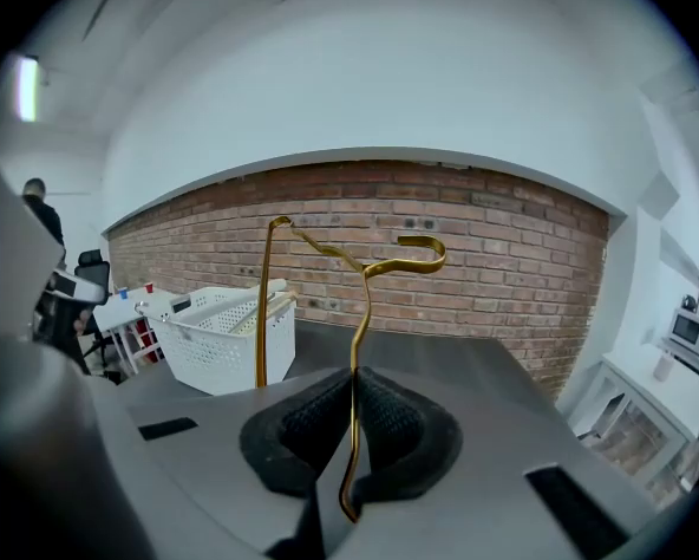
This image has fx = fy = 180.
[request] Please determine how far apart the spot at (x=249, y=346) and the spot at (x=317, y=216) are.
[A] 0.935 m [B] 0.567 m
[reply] B
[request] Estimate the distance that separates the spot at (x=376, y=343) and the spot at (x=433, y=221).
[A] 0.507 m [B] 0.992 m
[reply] A
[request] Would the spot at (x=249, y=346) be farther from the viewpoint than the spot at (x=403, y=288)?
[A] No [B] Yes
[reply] A
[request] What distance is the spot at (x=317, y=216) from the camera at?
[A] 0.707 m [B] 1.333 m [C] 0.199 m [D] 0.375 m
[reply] A
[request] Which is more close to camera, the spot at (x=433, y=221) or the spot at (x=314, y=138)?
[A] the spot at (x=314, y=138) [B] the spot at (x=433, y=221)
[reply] A
